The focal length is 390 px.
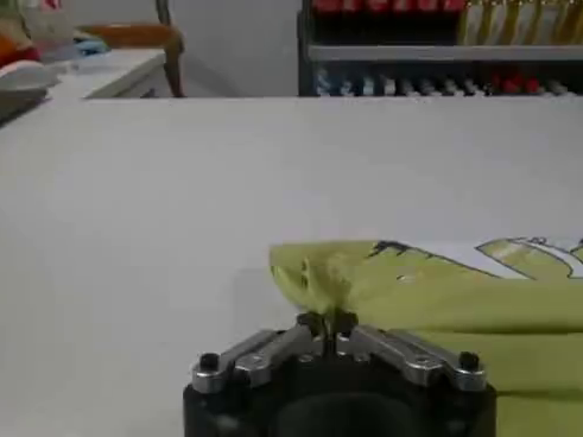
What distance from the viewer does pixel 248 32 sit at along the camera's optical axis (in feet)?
5.70

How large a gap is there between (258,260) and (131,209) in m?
0.14

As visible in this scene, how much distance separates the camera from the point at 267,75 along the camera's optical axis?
6.015ft

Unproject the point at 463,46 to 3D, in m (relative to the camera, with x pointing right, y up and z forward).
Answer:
(0.521, 0.519, 1.170)

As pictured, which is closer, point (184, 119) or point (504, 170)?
point (504, 170)

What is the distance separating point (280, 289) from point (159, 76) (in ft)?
2.78

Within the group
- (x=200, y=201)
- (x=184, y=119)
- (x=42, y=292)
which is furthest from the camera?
(x=184, y=119)

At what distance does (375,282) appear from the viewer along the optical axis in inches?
9.84

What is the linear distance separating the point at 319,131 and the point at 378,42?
34.42 inches

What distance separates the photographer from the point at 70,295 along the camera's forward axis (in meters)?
0.26

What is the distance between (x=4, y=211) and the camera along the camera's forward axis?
0.35m

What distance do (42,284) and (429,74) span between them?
1472mm

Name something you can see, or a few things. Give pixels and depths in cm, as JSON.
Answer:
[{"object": "shirt", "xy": [493, 297], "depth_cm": 23.1}]

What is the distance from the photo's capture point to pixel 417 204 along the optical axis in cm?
33.3

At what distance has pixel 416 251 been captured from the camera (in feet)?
0.87

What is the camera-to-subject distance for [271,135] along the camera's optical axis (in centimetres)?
46.7

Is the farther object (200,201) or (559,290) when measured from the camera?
(200,201)

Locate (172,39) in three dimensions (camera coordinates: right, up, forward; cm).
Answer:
(-40.2, 60.5, 134.2)
